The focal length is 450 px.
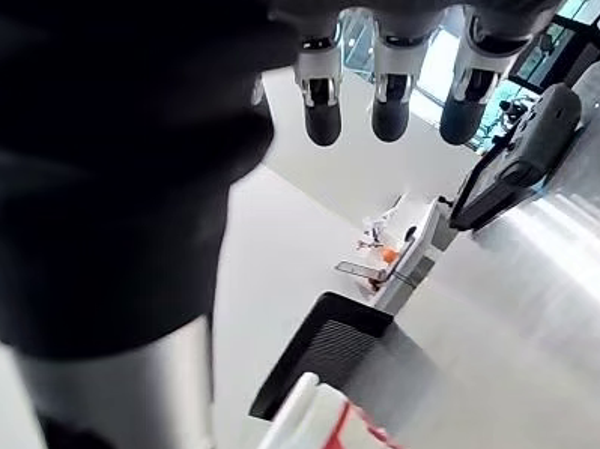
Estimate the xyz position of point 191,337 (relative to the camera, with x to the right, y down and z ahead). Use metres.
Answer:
(-0.016, 0.017, 0.068)

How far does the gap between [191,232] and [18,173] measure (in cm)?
2.0

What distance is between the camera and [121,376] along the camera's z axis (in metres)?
0.063

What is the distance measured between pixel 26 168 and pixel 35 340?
2.4cm

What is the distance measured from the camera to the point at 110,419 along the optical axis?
6.5cm

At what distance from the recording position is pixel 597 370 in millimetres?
242

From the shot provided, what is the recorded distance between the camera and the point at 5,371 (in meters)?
1.137

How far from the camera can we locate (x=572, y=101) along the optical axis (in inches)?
18.24

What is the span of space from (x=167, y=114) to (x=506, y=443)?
1.011ft

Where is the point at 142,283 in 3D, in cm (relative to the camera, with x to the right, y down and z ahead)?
(-2.0, 0.8, 5.9)

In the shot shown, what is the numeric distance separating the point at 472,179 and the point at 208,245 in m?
0.604

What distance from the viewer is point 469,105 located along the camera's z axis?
17.5 centimetres

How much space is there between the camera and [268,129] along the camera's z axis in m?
0.064

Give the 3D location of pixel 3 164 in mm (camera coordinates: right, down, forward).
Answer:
(-31, -6, 49)

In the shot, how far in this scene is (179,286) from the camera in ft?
0.204

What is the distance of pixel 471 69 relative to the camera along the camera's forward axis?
0.156 metres
